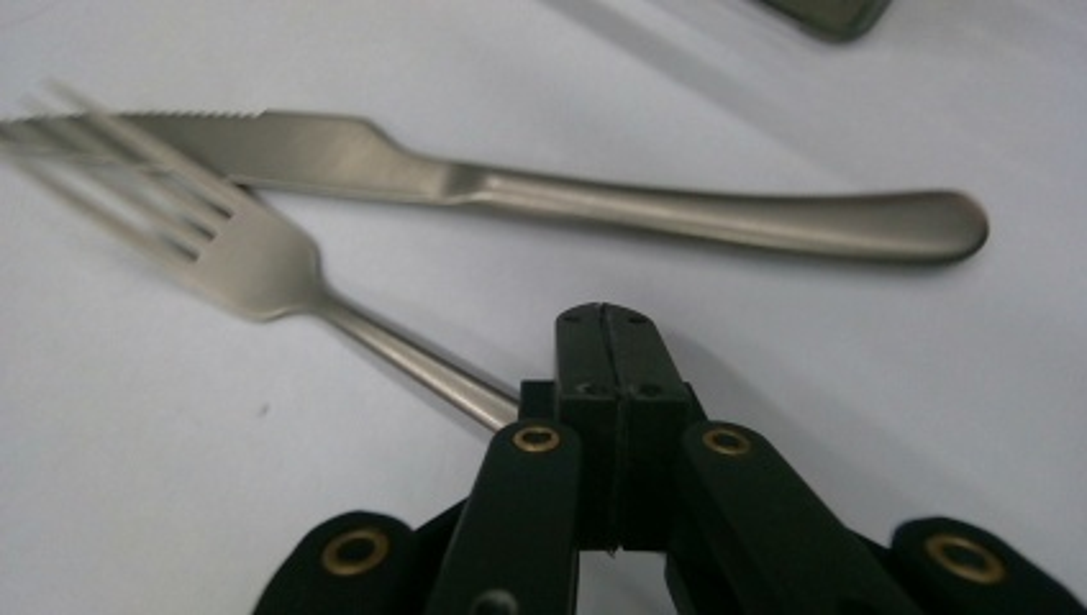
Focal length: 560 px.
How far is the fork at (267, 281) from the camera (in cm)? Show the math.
Actual span ≈ 2.2 cm
Endpoints: (245, 317), (301, 229)
Span in the image = sqrt((301 - 245)^2 + (317 - 229)^2) = 104 px
Distance = focal length * actual span / span in the image = 560 * 2.2 / 104 = 11.8 cm
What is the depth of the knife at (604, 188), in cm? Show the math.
Actual span ≈ 18.5 cm
Endpoints: (150, 132), (984, 236)
Span in the image = sqrt((984 - 150)^2 + (236 - 132)^2) = 840 px
Distance = focal length * actual span / span in the image = 560 * 18.5 / 840 = 12.3 cm
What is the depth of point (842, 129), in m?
0.123
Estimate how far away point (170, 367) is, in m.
0.116
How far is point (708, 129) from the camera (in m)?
0.124
